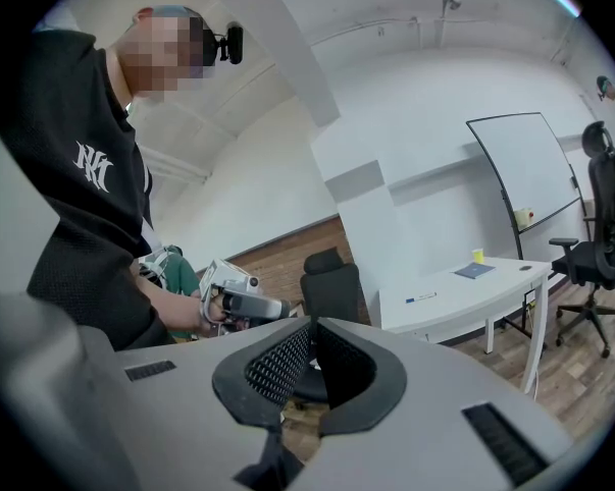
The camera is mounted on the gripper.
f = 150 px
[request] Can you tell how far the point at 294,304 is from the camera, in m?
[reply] 1.45 m
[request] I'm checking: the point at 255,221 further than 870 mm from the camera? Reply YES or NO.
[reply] YES
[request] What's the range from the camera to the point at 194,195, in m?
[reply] 2.11 m
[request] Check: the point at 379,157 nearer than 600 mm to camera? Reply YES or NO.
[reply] NO
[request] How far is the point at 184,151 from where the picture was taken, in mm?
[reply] 1642 mm
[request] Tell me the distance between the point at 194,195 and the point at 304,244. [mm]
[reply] 2076 mm
